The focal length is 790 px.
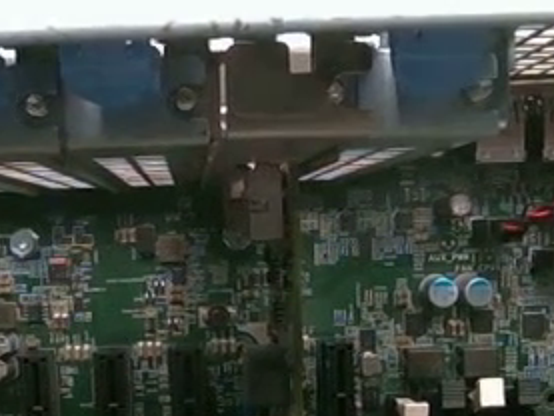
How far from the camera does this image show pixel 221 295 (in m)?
0.218

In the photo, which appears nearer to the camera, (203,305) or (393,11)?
(393,11)

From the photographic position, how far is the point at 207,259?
21.8 centimetres

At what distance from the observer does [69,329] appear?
0.213 meters

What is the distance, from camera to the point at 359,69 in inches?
4.36

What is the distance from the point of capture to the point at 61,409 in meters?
0.212

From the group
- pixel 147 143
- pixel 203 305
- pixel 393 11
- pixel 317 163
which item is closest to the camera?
pixel 393 11

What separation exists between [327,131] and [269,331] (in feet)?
0.379

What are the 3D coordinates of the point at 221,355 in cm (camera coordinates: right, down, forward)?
(-1.6, 4.1, 21.7)

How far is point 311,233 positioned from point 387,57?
0.373ft

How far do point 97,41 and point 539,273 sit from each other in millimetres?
183

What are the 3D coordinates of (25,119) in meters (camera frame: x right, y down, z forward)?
(-0.035, -0.012, 0.107)

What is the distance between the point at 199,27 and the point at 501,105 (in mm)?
60

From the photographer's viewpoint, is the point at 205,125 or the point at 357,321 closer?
the point at 205,125

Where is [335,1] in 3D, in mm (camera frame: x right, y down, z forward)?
(5, -18, 70)

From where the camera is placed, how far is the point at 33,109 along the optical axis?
0.107 meters

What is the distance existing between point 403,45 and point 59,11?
46 mm

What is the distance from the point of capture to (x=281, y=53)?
0.363 feet

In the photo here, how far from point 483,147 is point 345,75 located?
108 millimetres

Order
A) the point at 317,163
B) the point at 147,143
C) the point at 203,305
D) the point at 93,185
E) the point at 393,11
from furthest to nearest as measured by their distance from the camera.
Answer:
1. the point at 203,305
2. the point at 93,185
3. the point at 317,163
4. the point at 147,143
5. the point at 393,11

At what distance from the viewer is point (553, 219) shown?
222 millimetres

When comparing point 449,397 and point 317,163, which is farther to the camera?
point 449,397

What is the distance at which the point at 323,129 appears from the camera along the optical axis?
0.112 m
